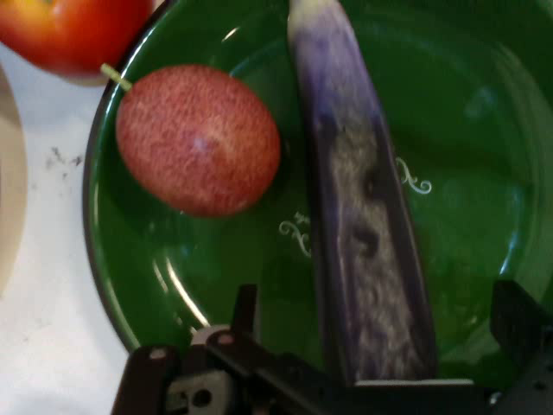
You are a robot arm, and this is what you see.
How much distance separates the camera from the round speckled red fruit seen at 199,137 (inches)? Approximately 7.6in.
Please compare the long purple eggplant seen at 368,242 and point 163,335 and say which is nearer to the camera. The long purple eggplant seen at 368,242.
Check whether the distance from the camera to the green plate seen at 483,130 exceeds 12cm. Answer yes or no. Yes.
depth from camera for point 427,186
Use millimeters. Approximately 240mm.
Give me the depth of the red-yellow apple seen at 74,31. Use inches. Approximately 8.4in.
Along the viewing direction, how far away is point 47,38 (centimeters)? Approximately 21.2cm.
